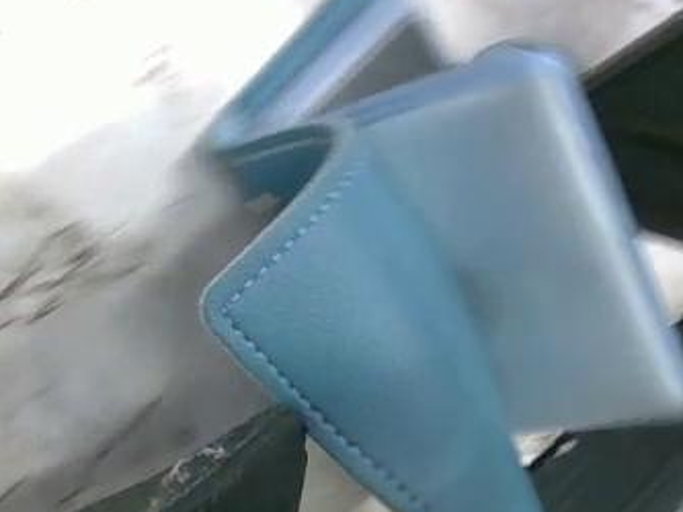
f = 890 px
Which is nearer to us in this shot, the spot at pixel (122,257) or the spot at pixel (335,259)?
the spot at pixel (335,259)

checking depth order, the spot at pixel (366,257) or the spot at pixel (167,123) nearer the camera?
the spot at pixel (366,257)

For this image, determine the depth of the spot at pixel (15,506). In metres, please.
0.173m

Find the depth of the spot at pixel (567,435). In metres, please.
0.276m

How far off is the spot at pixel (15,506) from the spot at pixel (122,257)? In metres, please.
0.049m

